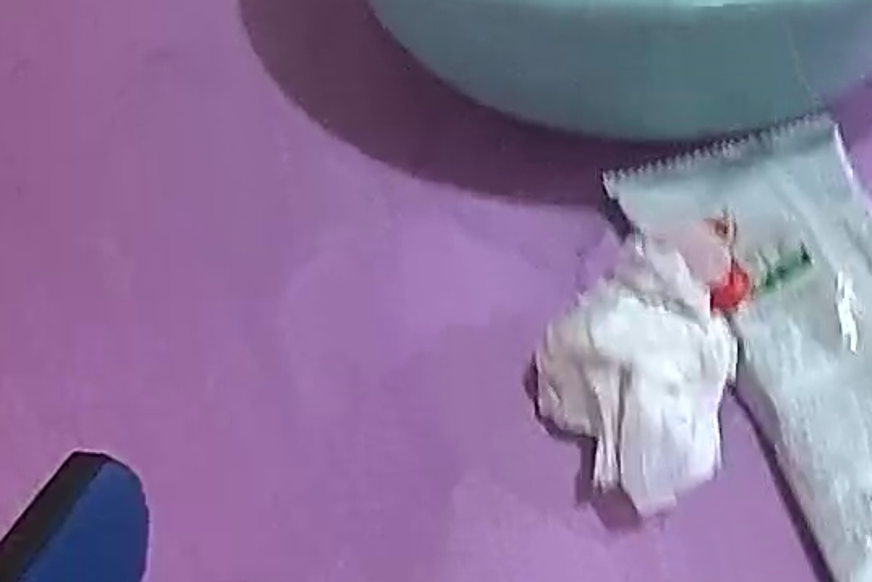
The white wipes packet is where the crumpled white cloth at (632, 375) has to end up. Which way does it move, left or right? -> Right
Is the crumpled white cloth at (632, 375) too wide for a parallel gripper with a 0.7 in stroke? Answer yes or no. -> Yes
